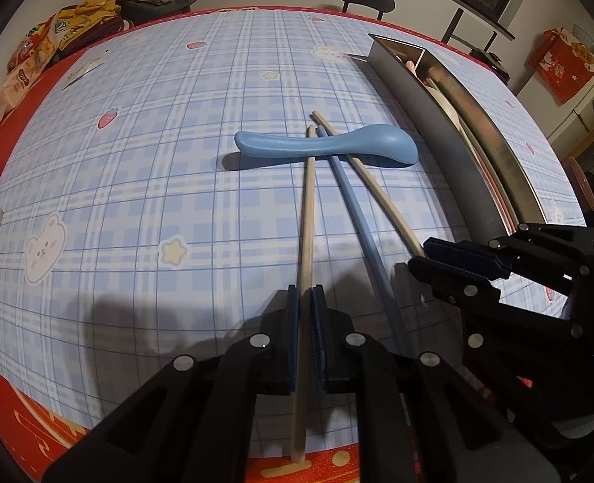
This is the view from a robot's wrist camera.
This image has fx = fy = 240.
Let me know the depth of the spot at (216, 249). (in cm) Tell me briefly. Somewhere near 13.5 cm.
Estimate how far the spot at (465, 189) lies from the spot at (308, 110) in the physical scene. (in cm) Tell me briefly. Roughly 14.7 cm in a straight line.
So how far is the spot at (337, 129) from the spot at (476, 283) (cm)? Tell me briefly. Roughly 15.2 cm in a straight line.
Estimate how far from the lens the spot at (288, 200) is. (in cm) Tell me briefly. Roughly 15.1 cm from the viewpoint.
